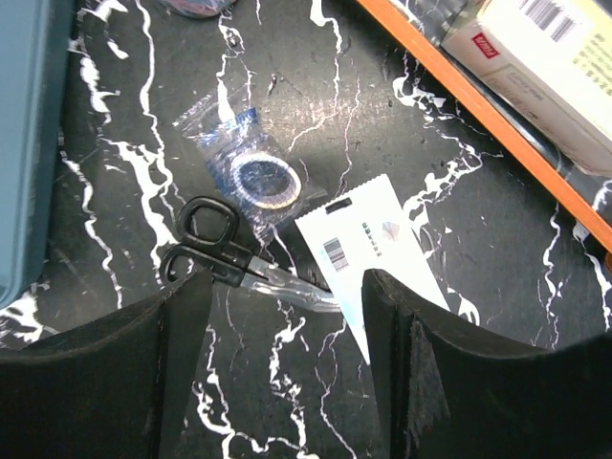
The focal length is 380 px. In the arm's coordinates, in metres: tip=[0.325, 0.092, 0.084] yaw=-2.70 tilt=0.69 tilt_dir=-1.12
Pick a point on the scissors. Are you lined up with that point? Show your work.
Scissors: at (232, 265)
Spot straight below the gripper: (290, 237)
Gap right in the picture ≈ -0.035 m
Gap up in the picture ≈ -0.017 m
Picture right, in the arm's axes = (cos(yaw), sin(yaw)) = (cos(-2.70), sin(-2.70)) = (-0.904, -0.427)
Picture up, in the arm's axes = (-sin(yaw), cos(yaw)) = (0.427, -0.904)
Move = gap right × picture right + gap up × picture up = -0.035 × (-0.904, -0.427) + (-0.017) × (0.427, -0.904) = (0.024, 0.030) m
Goal = tip + move = (0.325, 0.092) + (0.024, 0.030) = (0.349, 0.122) m
Length of the move = √(0.024² + 0.030²) = 0.038 m
Lined up (within 0.02 m)? 0.038 ≥ 0.02, so no
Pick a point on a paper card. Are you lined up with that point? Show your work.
Paper card: at (360, 231)
Spot straight below the gripper: (290, 237)
Gap right in the picture ≈ 0.041 m
Gap up in the picture ≈ 0.004 m
Picture right, in the arm's axes = (cos(yaw), sin(yaw)) = (cos(-2.70), sin(-2.70)) = (-0.904, -0.427)
Picture up, in the arm's axes = (-sin(yaw), cos(yaw)) = (0.427, -0.904)
Move = gap right × picture right + gap up × picture up = 0.041 × (-0.904, -0.427) + 0.004 × (0.427, -0.904) = (-0.035, -0.021) m
Goal = tip + move = (0.325, 0.092) + (-0.035, -0.021) = (0.290, 0.071) m
Length of the move = √((-0.035)² + (-0.021)²) = 0.041 m
Lined up (within 0.02 m)? 0.041 ≥ 0.02, so no
